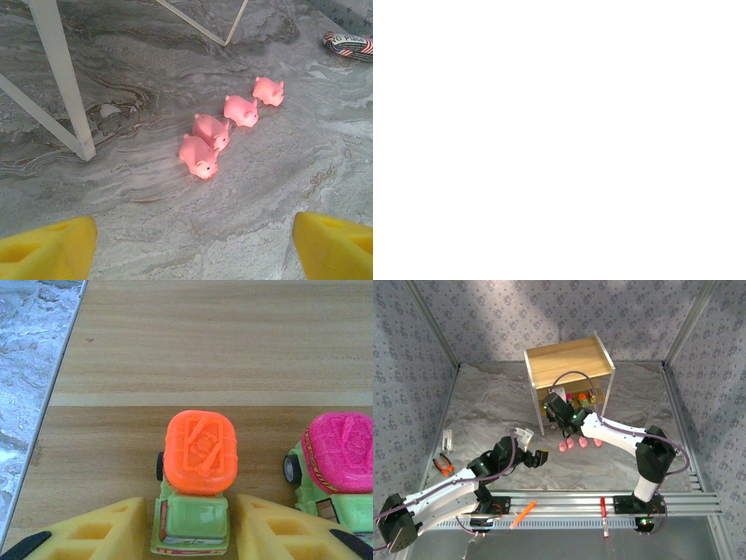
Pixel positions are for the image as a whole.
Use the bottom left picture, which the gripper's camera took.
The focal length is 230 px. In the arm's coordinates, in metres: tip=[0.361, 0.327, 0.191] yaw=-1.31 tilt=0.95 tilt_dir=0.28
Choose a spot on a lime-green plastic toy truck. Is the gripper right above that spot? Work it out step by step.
Lime-green plastic toy truck: pixel (198, 455)
Where the gripper would land: (190, 506)
Offset right in the picture ~ 0.004 m
Offset up in the picture ~ 0.011 m
Picture right, in the arm's axes = (cos(yaw), sin(yaw)) = (cos(-1.31), sin(-1.31)) = (0.258, -0.966)
Picture up, in the arm's axes = (-sin(yaw), cos(yaw)) = (0.966, 0.258)
Move = offset right * picture right + offset up * picture up = 0.004 * (0.258, -0.966) + 0.011 * (0.966, 0.258) = (0.012, -0.001) m
New position = tip + move = (0.361, 0.327) + (0.012, -0.001) = (0.373, 0.326) m
Distance to move = sqrt(0.012**2 + (-0.001)**2) = 0.012 m
Lined up (within 0.02 m)? 0.012 < 0.02, so yes
